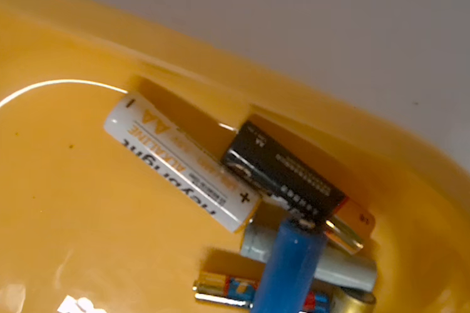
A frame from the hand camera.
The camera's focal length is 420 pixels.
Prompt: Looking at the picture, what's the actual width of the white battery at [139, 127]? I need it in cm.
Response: 1.3

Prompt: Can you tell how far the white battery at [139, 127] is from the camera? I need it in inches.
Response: 4.6

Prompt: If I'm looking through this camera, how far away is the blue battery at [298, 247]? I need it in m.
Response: 0.119

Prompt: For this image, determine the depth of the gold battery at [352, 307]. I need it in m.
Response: 0.131

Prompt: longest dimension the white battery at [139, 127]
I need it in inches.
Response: 1.9

